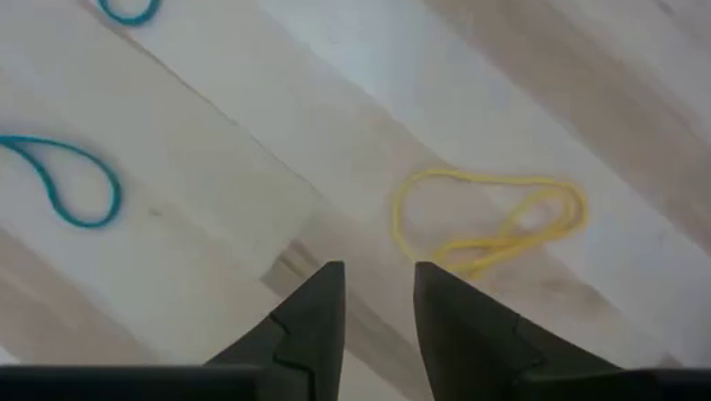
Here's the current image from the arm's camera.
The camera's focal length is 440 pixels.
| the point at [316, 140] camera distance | 182 mm |
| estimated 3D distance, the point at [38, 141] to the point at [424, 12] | 167 mm |
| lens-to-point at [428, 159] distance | 186 mm |
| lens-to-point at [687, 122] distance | 192 mm |
